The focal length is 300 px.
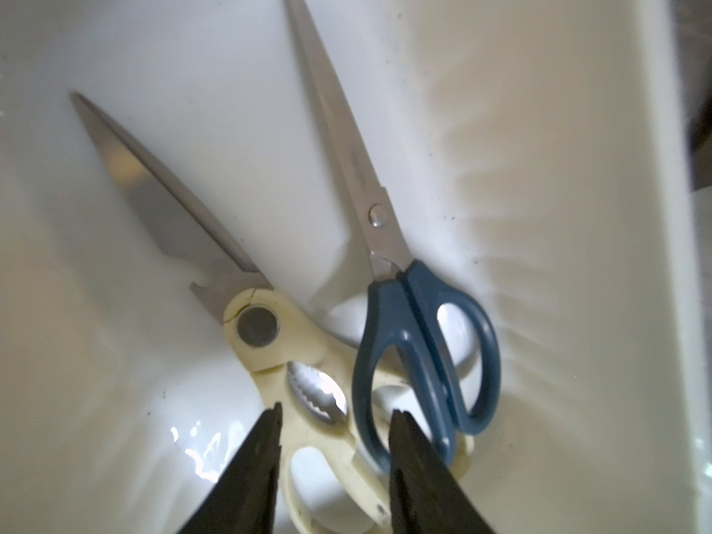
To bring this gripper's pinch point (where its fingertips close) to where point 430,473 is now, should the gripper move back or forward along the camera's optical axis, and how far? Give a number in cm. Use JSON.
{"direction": "back", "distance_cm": 2.5}

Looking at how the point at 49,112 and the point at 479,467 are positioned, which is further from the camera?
the point at 479,467

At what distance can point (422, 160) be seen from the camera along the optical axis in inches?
4.42

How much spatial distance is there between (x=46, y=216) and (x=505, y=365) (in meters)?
0.183

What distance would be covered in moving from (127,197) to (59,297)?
4.3cm

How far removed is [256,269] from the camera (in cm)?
10.5

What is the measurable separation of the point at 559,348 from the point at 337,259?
0.265 feet

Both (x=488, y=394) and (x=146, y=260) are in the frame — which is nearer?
(x=146, y=260)

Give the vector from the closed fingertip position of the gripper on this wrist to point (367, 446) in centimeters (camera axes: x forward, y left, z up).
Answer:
(1.1, -1.2, -1.0)

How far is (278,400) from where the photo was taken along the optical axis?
0.108 m

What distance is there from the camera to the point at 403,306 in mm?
108

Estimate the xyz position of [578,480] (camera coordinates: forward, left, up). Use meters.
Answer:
(0.114, -0.078, -0.070)

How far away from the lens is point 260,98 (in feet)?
0.314

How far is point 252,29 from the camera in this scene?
91 mm

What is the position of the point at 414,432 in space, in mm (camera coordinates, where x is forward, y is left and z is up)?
(84, -15, -42)

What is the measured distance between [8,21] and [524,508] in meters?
0.234

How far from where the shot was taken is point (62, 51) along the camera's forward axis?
7.9cm

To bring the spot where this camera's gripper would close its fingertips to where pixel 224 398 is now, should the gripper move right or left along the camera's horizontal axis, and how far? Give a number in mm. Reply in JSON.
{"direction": "left", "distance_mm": 44}

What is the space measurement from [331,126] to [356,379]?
8.3 centimetres

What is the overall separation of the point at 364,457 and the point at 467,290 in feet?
0.252

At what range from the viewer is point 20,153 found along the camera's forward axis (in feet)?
0.274

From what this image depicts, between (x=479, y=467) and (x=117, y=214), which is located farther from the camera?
(x=479, y=467)

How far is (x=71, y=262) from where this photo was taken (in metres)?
0.094

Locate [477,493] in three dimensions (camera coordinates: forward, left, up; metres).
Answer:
(0.143, -0.054, -0.096)

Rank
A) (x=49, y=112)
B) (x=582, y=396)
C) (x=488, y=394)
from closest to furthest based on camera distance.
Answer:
(x=49, y=112), (x=582, y=396), (x=488, y=394)

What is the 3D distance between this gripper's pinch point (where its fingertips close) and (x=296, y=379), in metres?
0.027

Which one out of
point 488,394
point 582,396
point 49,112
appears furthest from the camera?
point 488,394
